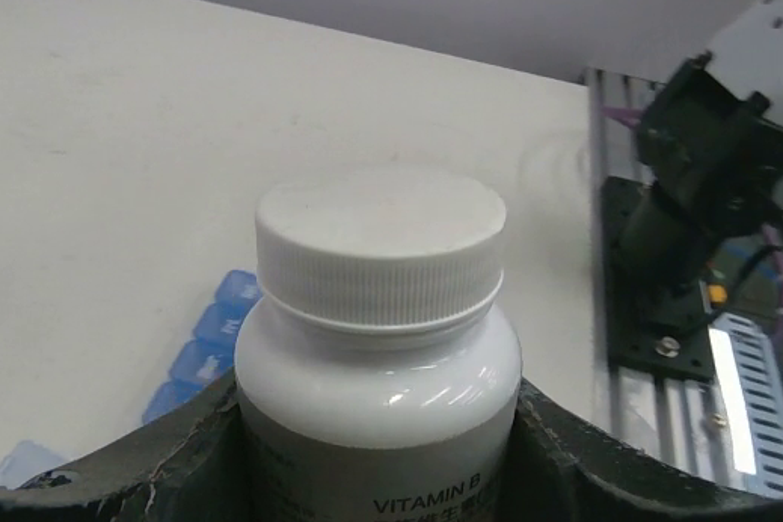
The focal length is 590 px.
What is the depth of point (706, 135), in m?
0.33
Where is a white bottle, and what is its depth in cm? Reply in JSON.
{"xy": [379, 353], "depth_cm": 8.6}
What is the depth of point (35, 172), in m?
0.43
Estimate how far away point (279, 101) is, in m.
0.53
